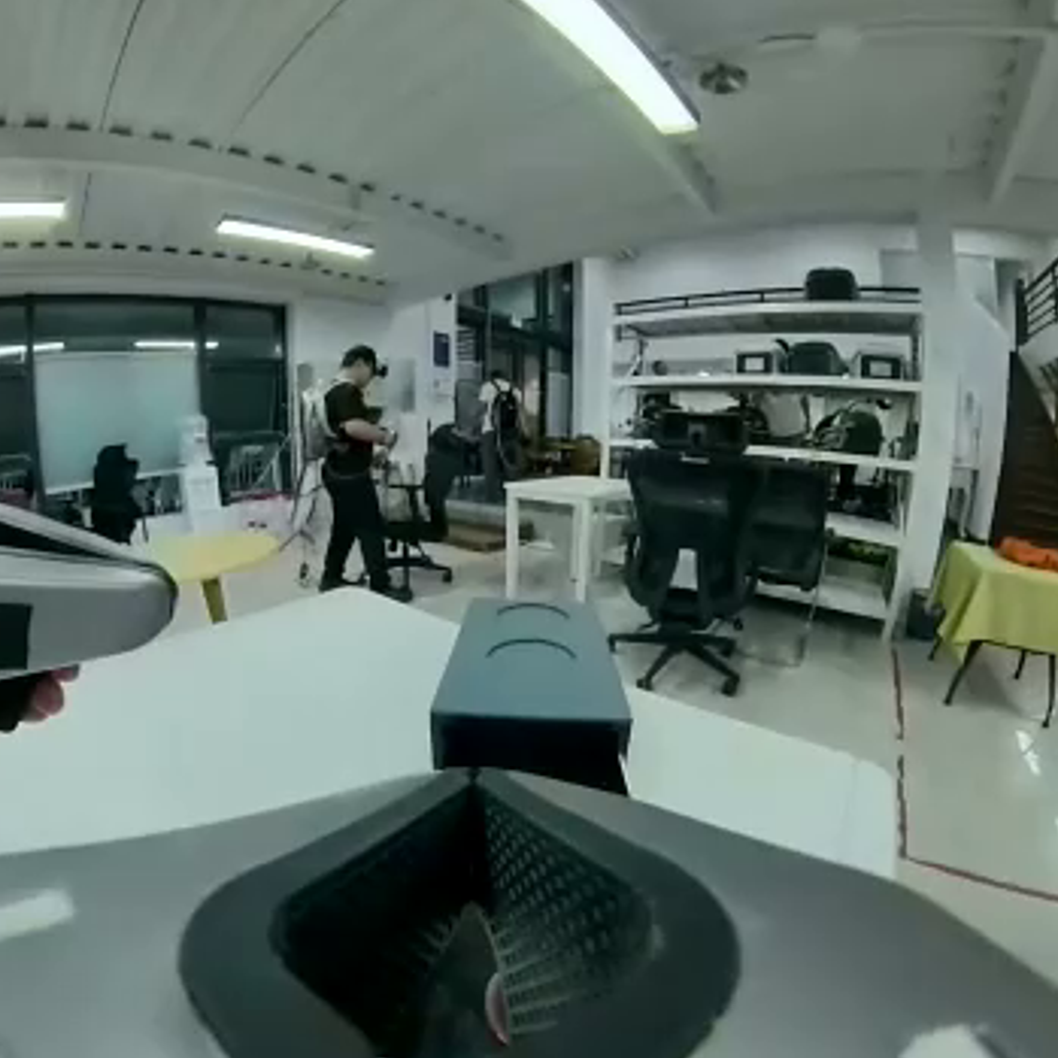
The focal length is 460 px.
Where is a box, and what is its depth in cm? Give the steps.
Pixel: (535, 677)
Edges: (442, 676), (625, 701)
Size in the image = sqrt((625 - 442)^2 + (701 - 676)^2) = 185 px
True size ≈ 15.2 cm
Distance = focal length * true size / size in the image = 460 * 15.2 / 185 = 37.8 cm
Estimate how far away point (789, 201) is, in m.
2.37
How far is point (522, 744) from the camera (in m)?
0.33
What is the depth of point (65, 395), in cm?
342.6
